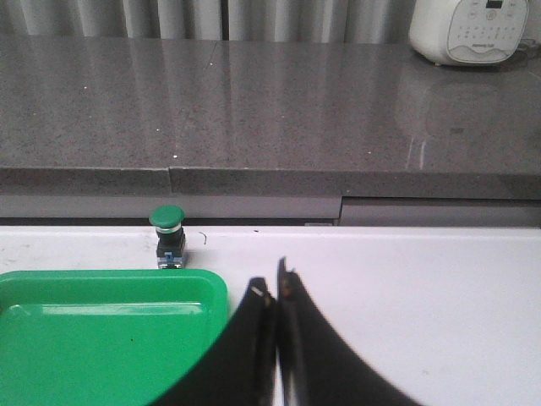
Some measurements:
### Is the gap between the fingertips and the green button smaller than 0.2 meters? (yes/no)
No

